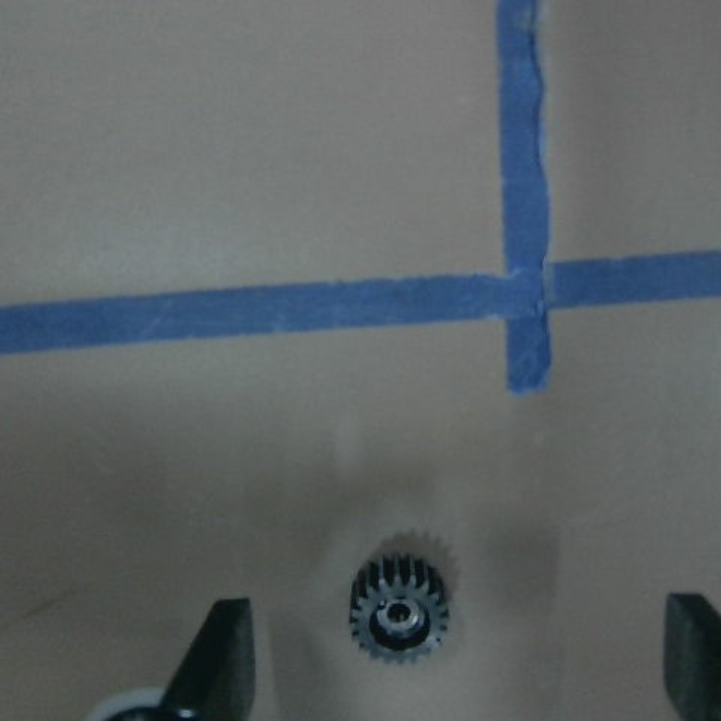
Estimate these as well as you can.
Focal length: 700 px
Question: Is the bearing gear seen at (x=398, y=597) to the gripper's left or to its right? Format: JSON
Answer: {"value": "left"}

